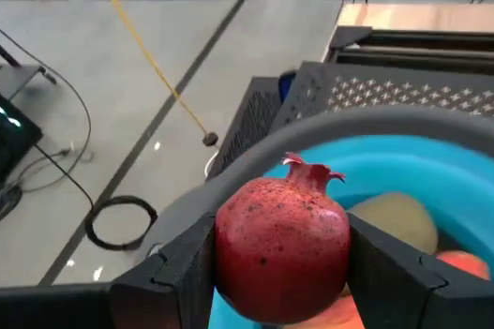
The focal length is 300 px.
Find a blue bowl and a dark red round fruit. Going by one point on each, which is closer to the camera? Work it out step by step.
Blue bowl: at (473, 178), depth ~ 16.2 cm
Dark red round fruit: at (283, 248), depth ~ 8.3 cm
Comparison: 8.3 < 16.2
Closer to the camera: dark red round fruit
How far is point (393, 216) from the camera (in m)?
0.165
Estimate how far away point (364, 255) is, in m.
0.084
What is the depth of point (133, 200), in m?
1.448
